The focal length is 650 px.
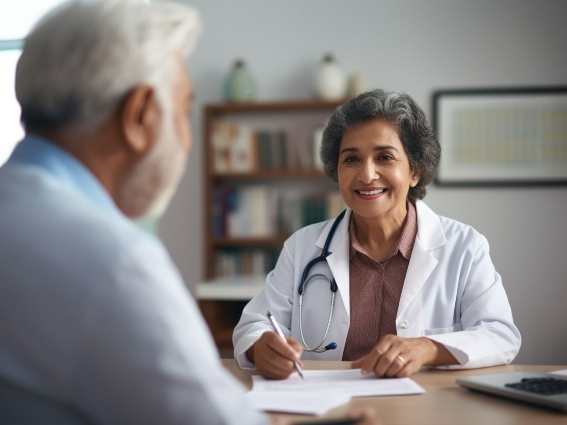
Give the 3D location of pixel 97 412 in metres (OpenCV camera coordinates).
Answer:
(-0.20, 0.21, 0.68)

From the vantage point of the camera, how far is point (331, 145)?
212cm

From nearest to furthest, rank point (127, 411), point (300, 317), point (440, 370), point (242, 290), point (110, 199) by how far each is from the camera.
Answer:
1. point (127, 411)
2. point (110, 199)
3. point (440, 370)
4. point (300, 317)
5. point (242, 290)

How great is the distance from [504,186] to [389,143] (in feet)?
7.94

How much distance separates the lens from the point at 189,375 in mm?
681

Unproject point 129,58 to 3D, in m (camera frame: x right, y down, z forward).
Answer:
(-0.20, -0.20, 0.83)

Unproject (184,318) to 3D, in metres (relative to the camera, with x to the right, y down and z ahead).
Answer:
(-0.11, 0.12, 0.71)

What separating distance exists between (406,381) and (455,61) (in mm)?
3205

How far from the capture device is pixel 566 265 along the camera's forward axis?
13.5 feet

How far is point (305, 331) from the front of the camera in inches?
76.5

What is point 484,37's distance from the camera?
164 inches

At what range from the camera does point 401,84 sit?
4225 millimetres

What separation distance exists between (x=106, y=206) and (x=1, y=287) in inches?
7.2

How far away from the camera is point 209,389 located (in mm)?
694

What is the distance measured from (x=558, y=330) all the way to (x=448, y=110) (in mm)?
1546

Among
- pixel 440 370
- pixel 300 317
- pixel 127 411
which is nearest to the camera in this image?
pixel 127 411

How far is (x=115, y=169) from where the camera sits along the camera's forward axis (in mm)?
888

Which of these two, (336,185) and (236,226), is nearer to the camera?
(336,185)

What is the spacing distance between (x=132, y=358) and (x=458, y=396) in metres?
0.84

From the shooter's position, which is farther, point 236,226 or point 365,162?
point 236,226

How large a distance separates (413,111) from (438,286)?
0.55m

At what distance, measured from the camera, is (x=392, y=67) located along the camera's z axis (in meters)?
4.23
